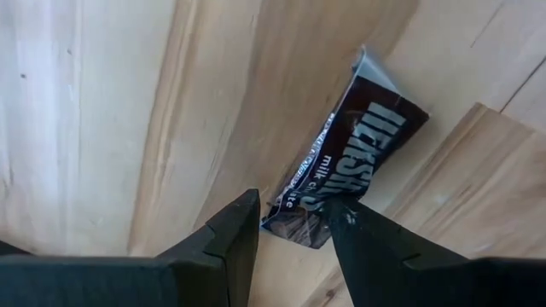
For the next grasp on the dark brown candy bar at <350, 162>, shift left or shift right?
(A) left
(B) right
(B) right
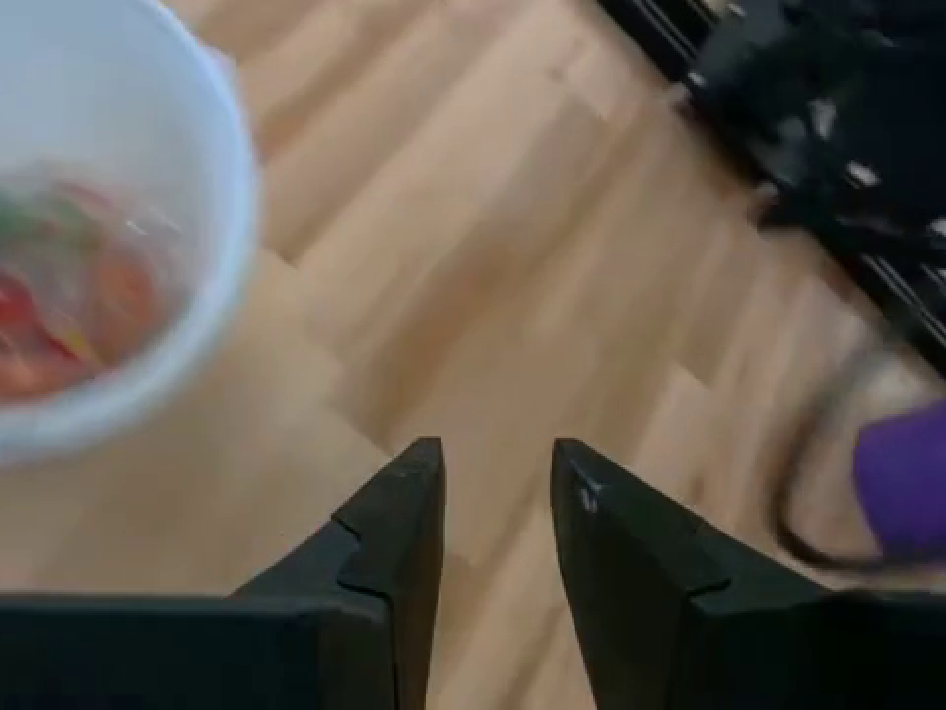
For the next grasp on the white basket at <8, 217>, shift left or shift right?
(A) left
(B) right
(A) left
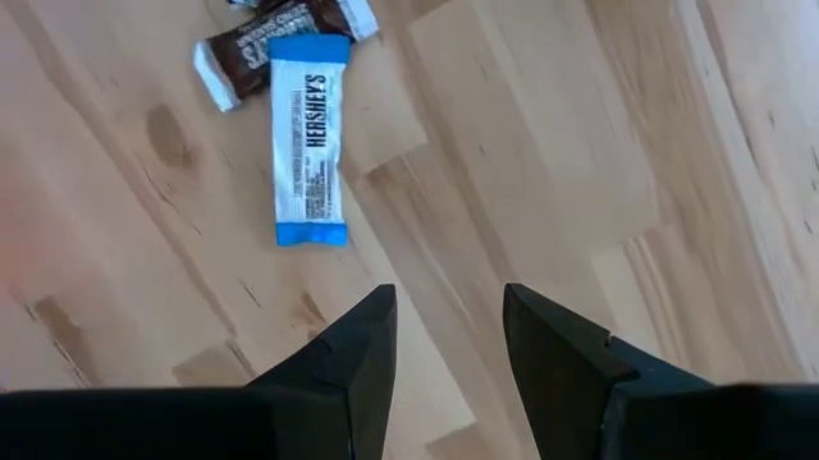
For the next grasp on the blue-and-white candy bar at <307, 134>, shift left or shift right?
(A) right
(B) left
(B) left
